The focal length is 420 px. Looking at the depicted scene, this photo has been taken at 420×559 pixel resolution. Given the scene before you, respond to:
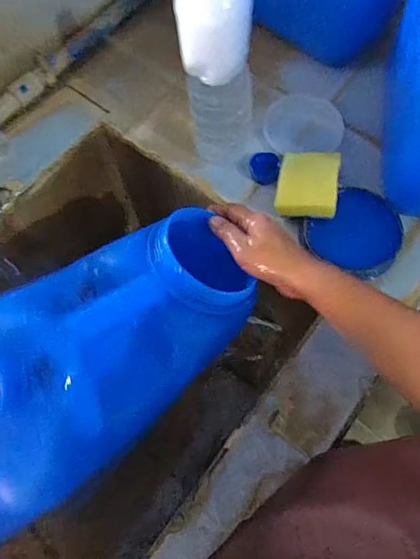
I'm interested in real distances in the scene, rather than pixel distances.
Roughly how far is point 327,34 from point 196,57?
0.273m

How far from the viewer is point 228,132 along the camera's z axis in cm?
53.0

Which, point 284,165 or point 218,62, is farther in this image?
point 284,165

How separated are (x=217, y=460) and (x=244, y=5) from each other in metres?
0.463

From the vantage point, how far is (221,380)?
0.735 m

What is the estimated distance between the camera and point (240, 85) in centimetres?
47.6

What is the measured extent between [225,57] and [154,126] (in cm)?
19.9

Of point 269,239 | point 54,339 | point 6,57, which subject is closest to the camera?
point 54,339

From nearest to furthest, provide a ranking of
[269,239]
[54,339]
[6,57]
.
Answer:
1. [54,339]
2. [269,239]
3. [6,57]

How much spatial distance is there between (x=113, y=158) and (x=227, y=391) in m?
0.440

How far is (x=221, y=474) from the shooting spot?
0.437m

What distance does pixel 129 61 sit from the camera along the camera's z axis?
639mm

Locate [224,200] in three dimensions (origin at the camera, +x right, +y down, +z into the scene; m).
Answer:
(0.019, -0.105, 0.555)

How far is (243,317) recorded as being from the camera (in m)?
0.463

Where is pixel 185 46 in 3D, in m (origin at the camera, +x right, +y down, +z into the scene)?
(-0.026, -0.240, 0.429)

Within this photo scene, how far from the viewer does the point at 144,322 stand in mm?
364

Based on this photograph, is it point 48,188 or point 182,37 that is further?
point 48,188

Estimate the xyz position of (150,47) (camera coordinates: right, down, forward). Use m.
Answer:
(-0.089, -0.351, 0.634)

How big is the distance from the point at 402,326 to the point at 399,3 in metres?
0.425

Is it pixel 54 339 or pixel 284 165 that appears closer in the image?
pixel 54 339

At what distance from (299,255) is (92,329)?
0.652ft

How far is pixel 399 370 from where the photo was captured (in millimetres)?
360

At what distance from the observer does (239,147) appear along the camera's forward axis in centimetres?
58.2
